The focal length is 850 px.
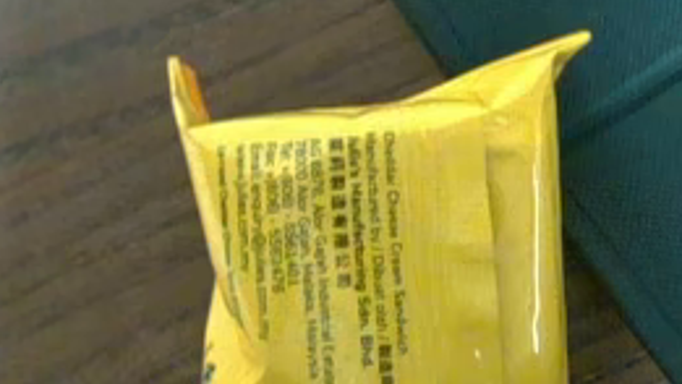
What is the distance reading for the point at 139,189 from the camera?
0.448 ft

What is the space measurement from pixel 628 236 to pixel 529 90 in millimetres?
37

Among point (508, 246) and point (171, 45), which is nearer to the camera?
point (508, 246)

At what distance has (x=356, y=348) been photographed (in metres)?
0.10

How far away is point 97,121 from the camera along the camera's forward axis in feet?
0.45

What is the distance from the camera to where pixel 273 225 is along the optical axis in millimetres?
99

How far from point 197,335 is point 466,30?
0.208 feet

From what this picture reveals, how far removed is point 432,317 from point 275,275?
0.02m

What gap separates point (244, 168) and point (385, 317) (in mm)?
24

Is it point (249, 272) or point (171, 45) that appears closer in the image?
point (249, 272)

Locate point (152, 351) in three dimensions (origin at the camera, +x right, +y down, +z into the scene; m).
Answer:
(-0.029, 0.024, 0.135)

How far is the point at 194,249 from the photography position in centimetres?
13.5

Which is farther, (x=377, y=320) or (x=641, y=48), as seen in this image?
(x=641, y=48)

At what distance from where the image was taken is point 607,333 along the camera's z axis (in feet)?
0.42

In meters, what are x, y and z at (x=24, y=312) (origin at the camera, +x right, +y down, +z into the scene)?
(-0.049, 0.019, 0.138)

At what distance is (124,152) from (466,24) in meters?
0.06

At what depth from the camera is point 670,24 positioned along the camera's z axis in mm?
128

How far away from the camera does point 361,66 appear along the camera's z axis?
0.13 meters

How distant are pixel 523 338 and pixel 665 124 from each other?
48mm

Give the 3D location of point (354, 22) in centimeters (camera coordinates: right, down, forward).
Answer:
(0.2, -2.7, 13.4)

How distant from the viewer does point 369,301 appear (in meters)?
0.10
